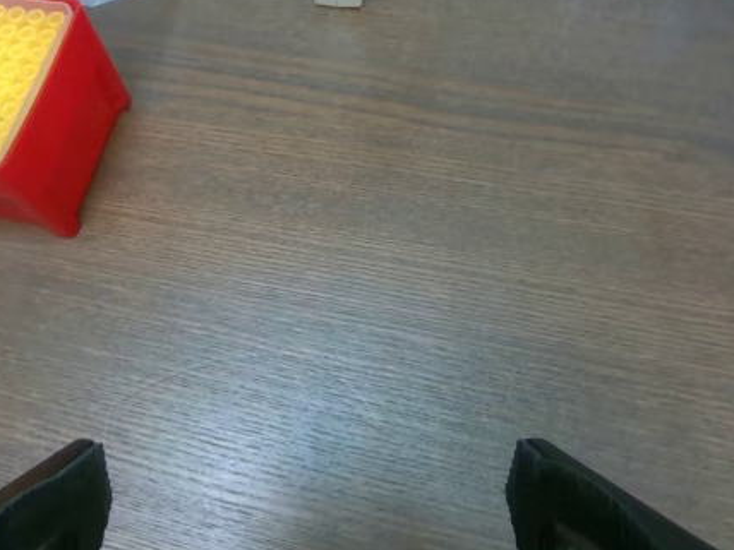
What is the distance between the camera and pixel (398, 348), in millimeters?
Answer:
234mm from the camera.
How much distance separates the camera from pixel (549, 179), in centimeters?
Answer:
About 26.6cm.
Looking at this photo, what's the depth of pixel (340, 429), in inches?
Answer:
The depth is 8.7in.
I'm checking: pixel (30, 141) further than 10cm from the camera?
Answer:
Yes.
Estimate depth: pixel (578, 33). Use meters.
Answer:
0.297m.
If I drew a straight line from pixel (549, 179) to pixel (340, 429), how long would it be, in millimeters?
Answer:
Straight line: 147mm.
